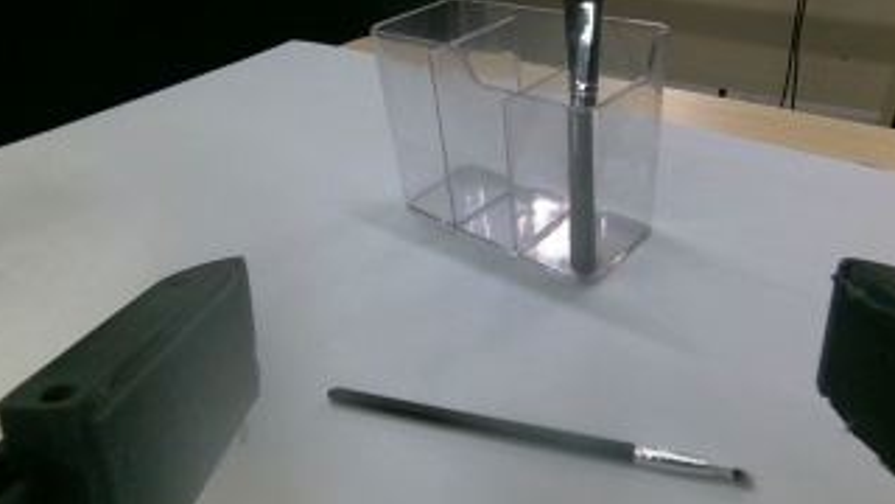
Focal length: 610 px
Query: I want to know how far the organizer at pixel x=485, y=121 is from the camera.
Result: 0.261 m
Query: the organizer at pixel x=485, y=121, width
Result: 0.131 m
